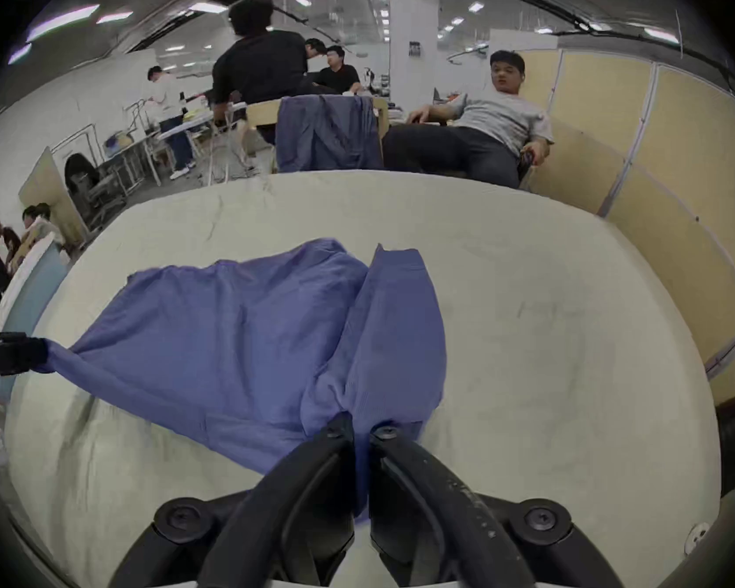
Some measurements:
Query: How far does the camera sit from pixel (355,176)? Round it.
Result: 64 cm.
Query: depth from camera for pixel (297,474)
Round it.
Result: 6 cm.
Query: How far is pixel (199,166) beyond pixel (435,176) as seen from the camera? Round it.
Result: 201 cm.
Query: I want to know how far pixel (261,162) is from the camera. Round it.
Result: 170 cm.
Query: Report the depth value at pixel (183,176). Round it.
Result: 248 cm.
Query: the depth at pixel (431,108)? Round it.
Result: 100 cm.
Query: Say how far pixel (355,176) is from pixel (297,474). Round it.
Result: 69 cm.
